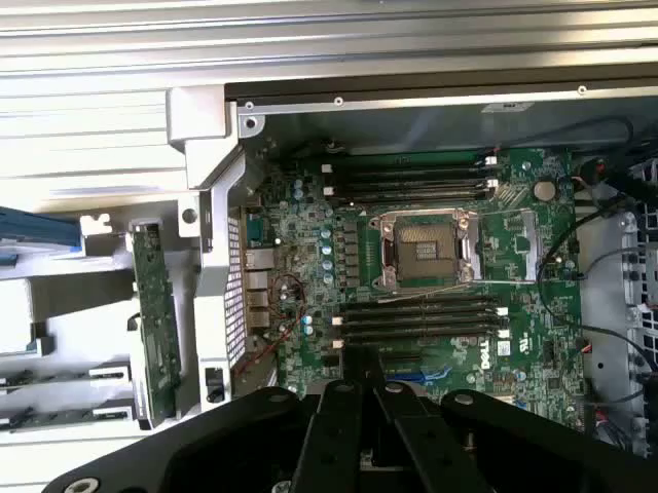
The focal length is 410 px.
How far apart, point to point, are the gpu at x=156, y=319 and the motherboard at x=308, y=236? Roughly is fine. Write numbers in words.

one hundred forty-seven millimetres

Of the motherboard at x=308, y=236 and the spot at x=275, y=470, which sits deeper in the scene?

the motherboard at x=308, y=236

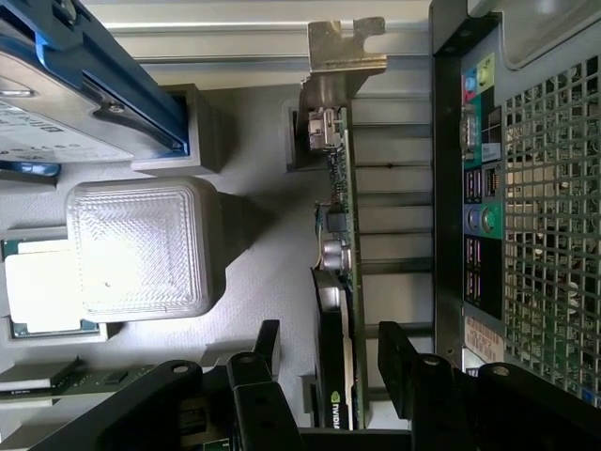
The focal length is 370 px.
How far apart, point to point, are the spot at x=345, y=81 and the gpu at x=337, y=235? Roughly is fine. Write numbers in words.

sixty-one millimetres

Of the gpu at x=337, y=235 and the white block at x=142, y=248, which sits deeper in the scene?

the gpu

